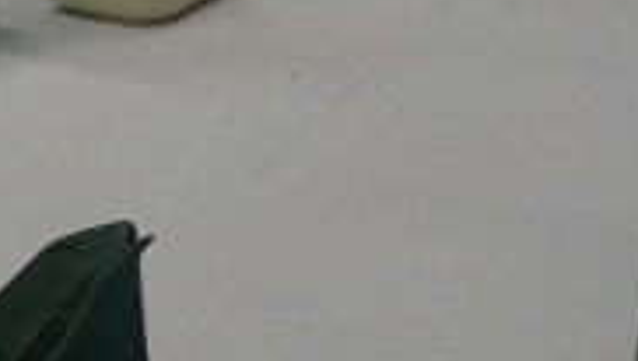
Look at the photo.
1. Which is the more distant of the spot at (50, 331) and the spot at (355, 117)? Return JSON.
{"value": "spot at (355, 117)"}
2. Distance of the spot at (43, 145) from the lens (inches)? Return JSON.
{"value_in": 10.8}
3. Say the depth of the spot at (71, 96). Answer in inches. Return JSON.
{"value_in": 12.2}
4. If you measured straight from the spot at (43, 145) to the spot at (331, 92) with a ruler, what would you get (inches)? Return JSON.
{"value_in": 4.3}
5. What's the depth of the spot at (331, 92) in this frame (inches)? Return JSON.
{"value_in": 11.9}
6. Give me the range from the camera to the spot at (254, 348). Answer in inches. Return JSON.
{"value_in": 7.2}
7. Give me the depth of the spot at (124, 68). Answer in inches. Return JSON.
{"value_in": 13.0}
